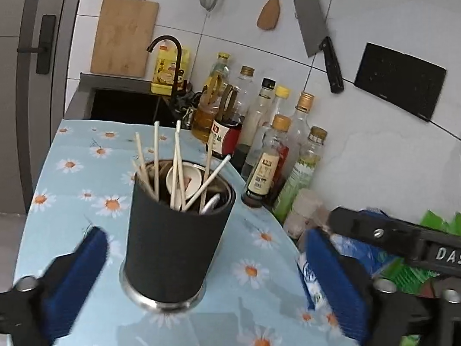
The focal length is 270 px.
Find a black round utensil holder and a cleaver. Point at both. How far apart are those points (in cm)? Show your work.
Black round utensil holder: pixel (172, 246), depth ≈ 24.8 cm
Cleaver: pixel (309, 12), depth ≈ 52.8 cm
Offset across the image ≈ 50.6 cm
Depth offset = 52.8 - 24.8 = 28.0 cm
Distance = √(offset across the image² + depth offset²) = √(50.6² + 28.0²) = 57.8 cm
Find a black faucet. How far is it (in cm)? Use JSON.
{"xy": [162, 37], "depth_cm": 96.5}
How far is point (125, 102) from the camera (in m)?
1.140
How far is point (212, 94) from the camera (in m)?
0.783
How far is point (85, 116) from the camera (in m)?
0.778
